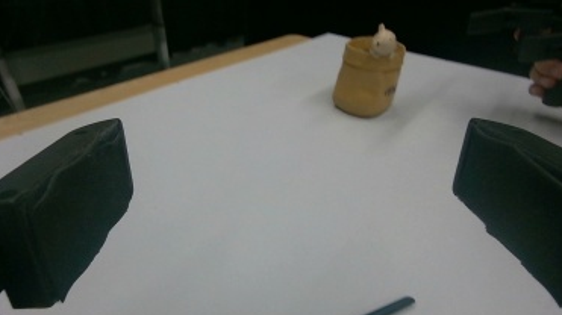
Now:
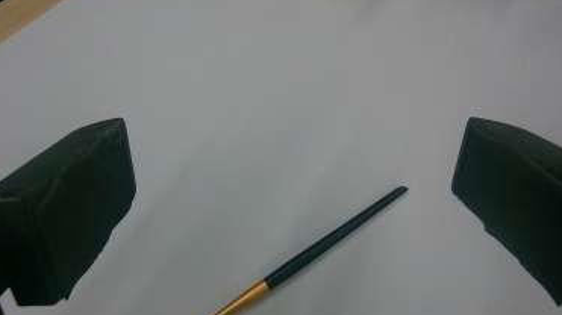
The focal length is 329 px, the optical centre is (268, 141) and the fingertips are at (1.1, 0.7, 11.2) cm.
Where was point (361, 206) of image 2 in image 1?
[370, 306]
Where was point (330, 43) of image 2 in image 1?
[346, 162]
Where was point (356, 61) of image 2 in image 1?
[369, 178]
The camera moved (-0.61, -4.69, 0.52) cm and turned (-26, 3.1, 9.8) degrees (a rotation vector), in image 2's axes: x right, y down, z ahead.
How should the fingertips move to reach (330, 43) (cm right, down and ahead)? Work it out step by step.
In image 1: (346, 162)
Lens distortion: small
Corrected for the turn = (346, 162) rotated by (26, -3.1, -9.8) degrees = (322, -7)
Shift in y = -7 - 43 = -50 px
Pixels from centre = -7 - 141 = -148 px
Depth = (focal length × move down - pixels from centre × move ahead) / shift = (329 × (-4.69) - (-148) × 0.52) / (-50) = (-1543.01 - (-76.96)) / (-50) = -1466.05 / (-50) = 29.3 cm
Right of the camera = (x - centre x) × depth / focal length = (330 - 268) × 29.3 / 329 = 5.5 cm
Down from the camera = (y - centre y) × depth / focal length = (43 - 141) × 29.3 / 329 = -8.7 cm
Offset = (right, down, depth) - fingertips = (5.5, -8.7, 29.3) - (1.1, 0.7, 11.2) = (4.4, -9.4, 18.1) cm
Between the fingers? no
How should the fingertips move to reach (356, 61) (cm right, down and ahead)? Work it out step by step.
In image 1: (369, 178)
Lens distortion: small
Corrected for the turn = (369, 178) rotated by (26, -3.1, -9.8) degrees = (347, 7)
Shift in y = 7 - 61 = -54 px
Pixels from centre = 7 - 141 = -134 px
Depth = (focal length × move down - pixels from centre × move ahead) / shift = (329 × (-4.69) - (-134) × 0.52) / (-54) = (-1543.01 - (-69.68)) / (-54) = -1473.33 / (-54) = 27.3 cm
Right of the camera ≈ 7.4 cm
Down from the camera ≈ -6.7 cm
Offset = (right, down, depth) - fingertips = (7.4, -6.7, 27.3) - (1.1, 0.7, 11.2) = (6.3, -7.4, 16.1) cm
Between the fingers? no
